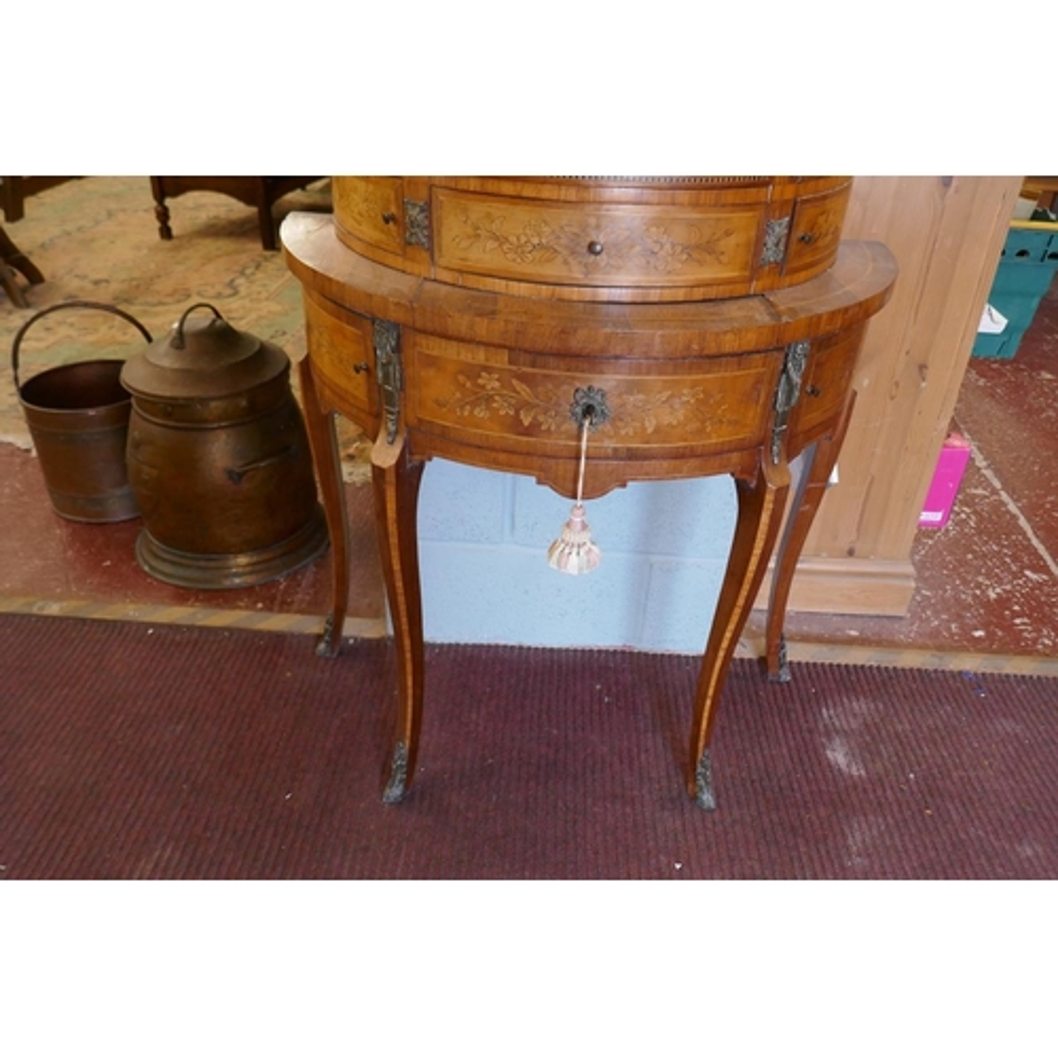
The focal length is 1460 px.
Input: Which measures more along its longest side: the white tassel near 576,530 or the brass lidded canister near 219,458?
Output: The brass lidded canister
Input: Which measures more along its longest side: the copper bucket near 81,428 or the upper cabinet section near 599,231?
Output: The upper cabinet section
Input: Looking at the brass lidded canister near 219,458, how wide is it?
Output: 0.29 m
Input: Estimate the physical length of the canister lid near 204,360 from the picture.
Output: 0.26 m
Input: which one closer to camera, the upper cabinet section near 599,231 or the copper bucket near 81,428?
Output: The upper cabinet section
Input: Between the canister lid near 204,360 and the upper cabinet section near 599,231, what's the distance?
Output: 0.93 m
